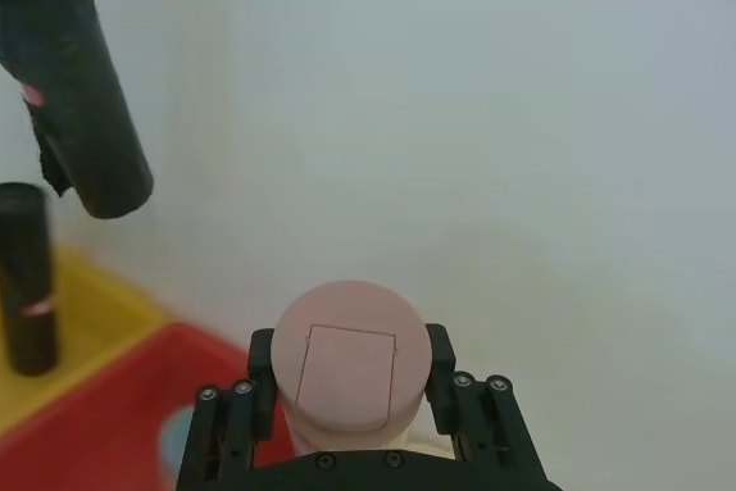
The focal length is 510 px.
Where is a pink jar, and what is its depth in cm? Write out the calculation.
Position in the image: (350, 377)
Opposite edges: (273, 371), (431, 358)
Span in pixels = √((431 − 273)² + (371 − 358)²) = 159 px
Physical span ≈ 4.8 cm
Distance from the camera = focal length × physical span ÷ span in pixels = 510 × 4.8 ÷ 159 = 15.4 cm
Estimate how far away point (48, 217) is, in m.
0.371
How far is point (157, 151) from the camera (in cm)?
40.4
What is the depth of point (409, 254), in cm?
32.6
